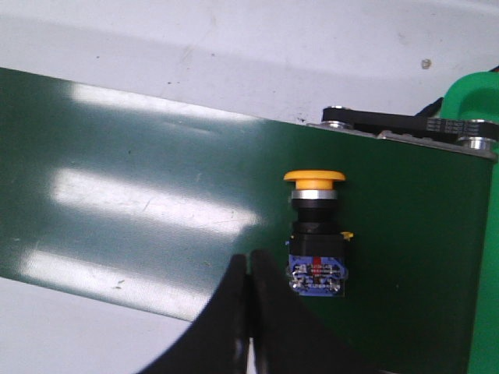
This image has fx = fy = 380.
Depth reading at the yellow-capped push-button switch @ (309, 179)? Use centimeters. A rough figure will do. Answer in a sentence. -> It's roughly 25 cm from the lens.
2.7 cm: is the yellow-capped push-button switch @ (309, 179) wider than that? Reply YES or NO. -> NO.
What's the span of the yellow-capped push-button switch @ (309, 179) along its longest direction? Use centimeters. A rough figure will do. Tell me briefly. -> About 4 cm, I think.
